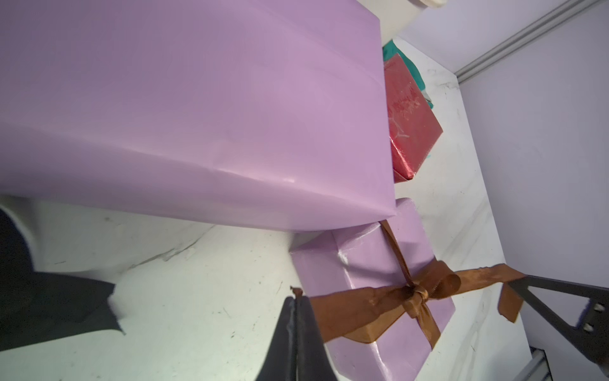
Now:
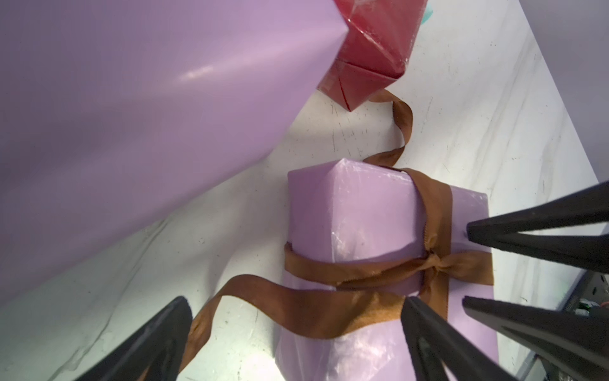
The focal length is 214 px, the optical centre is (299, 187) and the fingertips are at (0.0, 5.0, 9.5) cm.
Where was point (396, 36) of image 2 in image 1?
[412, 158]
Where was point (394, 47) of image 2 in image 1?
[410, 163]
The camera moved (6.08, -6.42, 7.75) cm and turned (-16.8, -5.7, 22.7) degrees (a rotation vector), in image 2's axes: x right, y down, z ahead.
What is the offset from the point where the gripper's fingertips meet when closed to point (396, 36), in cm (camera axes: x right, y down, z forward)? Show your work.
In image 1: (412, 158)
Lens distortion: small
Corrected for the turn = (412, 158) rotated by (16.8, 5.7, -22.7) degrees = (419, 30)
Disparity in x = 419 - 396 = 23 px
Pixels from centre = 419 - 299 = 120 px
Depth = (focal length * move right - pixels from centre * move ahead) / disparity = (214 * 6.08 - 120 * 7.75) / 23 = (1301.12 - 930) / 23 = 371.12 / 23 = 16.1 cm
Right of the camera ≈ 7.3 cm
Down from the camera ≈ -10.7 cm
Offset = (right, down, depth) - fingertips = (7.3, -10.7, 16.1) - (0.0, 5.0, 9.5) = (7.3, -15.7, 6.6) cm
Would the fingertips close on that exact spot? no
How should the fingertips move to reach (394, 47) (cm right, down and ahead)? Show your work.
In image 1: (410, 163)
Lens distortion: small
Corrected for the turn = (410, 163) rotated by (16.8, 5.7, -22.7) degrees = (418, 38)
Disparity in x = 418 - 394 = 24 px
Pixels from centre = 418 - 299 = 119 px
Depth = (focal length * move right - pixels from centre * move ahead) / disparity = (214 * 6.08 - 119 * 7.75) / 24 = (1301.12 - 922.25) / 24 = 378.87 / 24 = 15.8 cm
Right of the camera ≈ 7.0 cm
Down from the camera ≈ -9.7 cm
Offset = (right, down, depth) - fingertips = (7.0, -9.7, 15.8) - (0.0, 5.0, 9.5) = (7.0, -14.7, 6.3) cm
Would the fingertips close on that exact spot? no
